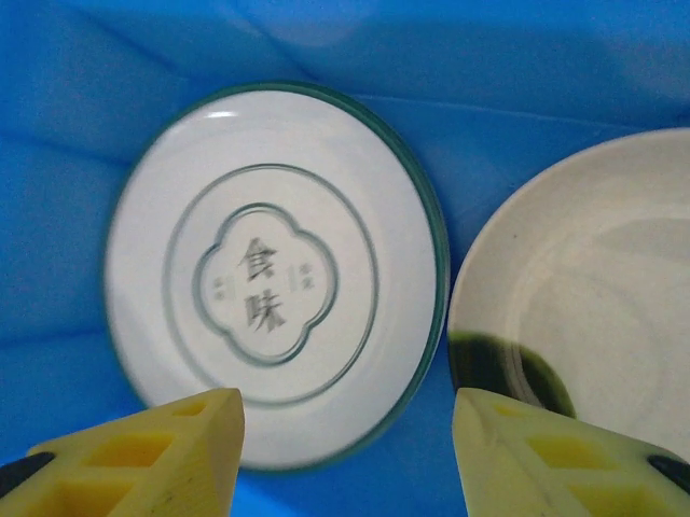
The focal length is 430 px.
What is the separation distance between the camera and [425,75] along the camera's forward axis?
162 millimetres

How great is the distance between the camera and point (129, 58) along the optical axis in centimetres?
20.4

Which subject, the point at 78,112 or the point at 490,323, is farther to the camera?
the point at 78,112

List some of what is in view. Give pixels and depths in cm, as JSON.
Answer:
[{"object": "cream plate", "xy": [582, 291], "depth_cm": 16.5}, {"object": "white plate", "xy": [270, 269], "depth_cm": 20.4}]

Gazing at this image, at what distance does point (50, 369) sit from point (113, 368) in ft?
0.128

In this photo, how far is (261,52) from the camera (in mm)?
176

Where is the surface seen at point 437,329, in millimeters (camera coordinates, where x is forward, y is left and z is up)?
(168, -37, -28)

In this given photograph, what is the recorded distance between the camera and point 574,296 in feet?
0.544

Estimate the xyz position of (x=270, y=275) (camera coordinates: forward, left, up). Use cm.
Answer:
(20.4, 3.5, -0.8)

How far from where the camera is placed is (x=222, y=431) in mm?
80

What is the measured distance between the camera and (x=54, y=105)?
0.185m

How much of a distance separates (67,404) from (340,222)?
180mm

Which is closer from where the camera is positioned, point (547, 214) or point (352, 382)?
point (547, 214)

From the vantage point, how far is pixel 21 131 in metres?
0.178

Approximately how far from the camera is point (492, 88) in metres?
0.158

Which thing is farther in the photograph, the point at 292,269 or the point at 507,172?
the point at 292,269

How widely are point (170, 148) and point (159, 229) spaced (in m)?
0.042

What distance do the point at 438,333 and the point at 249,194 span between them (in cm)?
11.0
